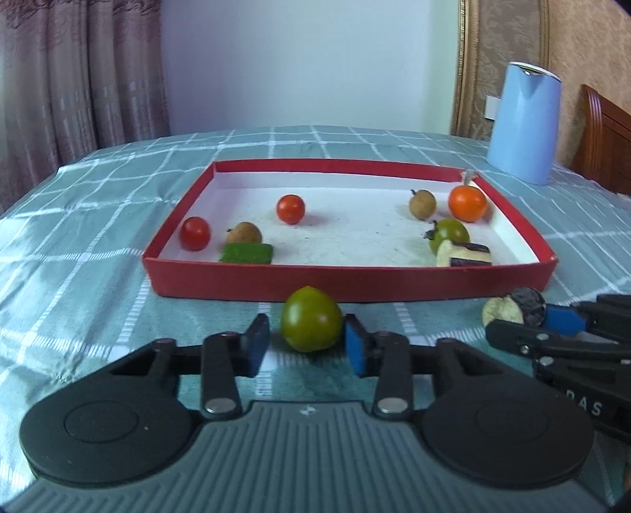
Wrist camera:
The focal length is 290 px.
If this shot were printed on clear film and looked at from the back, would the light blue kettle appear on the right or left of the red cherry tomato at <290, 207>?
Left.
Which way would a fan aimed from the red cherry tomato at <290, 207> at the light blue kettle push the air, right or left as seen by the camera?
Right.
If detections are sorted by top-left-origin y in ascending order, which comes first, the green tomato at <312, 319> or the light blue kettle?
The light blue kettle.
